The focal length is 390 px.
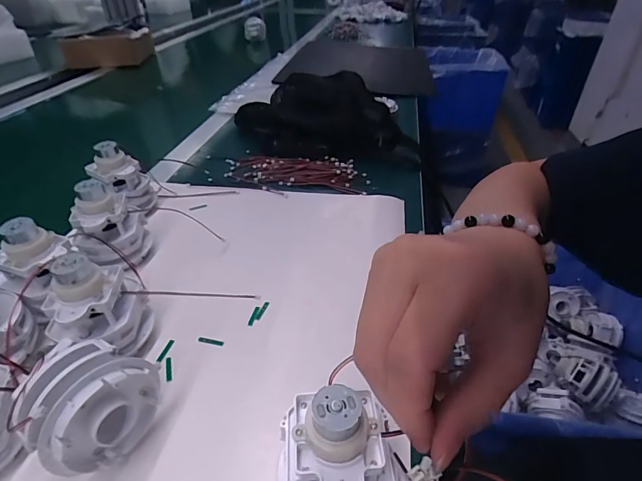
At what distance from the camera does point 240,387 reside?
0.294 metres

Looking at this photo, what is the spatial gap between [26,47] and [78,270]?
1280mm

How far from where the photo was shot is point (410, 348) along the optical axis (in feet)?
0.414

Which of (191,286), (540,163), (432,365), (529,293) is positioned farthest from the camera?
(191,286)

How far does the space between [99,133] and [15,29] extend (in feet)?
1.101

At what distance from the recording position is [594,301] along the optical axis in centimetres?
77.3

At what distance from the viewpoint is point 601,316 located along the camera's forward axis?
70.9 cm

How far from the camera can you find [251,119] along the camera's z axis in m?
0.662

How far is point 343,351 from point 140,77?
1094 millimetres

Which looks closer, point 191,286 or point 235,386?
point 235,386

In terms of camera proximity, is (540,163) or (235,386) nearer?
(235,386)

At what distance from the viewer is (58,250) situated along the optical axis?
0.322 metres

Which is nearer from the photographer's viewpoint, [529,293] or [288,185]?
[529,293]

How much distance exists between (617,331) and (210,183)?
717 millimetres

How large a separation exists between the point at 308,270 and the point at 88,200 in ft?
0.706

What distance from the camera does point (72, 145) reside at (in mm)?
1272

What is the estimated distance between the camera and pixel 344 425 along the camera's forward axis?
17.8cm

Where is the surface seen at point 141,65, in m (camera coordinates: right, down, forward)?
(-0.497, -0.485, 1.079)

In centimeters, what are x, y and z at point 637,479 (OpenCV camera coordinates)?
(23.9, 18.1, 29.5)

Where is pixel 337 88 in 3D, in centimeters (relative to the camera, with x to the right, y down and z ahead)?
(2.4, -22.5, 57.6)

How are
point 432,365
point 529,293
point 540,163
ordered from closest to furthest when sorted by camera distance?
point 432,365 → point 529,293 → point 540,163

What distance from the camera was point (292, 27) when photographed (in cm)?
231.3

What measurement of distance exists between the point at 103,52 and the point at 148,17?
115.9cm
